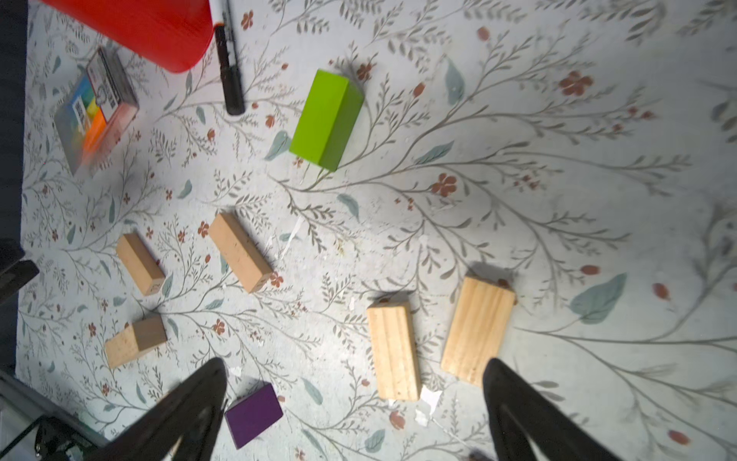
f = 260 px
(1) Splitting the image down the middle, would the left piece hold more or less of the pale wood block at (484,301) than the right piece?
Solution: Less
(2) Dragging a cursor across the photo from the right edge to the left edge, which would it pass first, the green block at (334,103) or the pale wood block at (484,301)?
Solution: The pale wood block
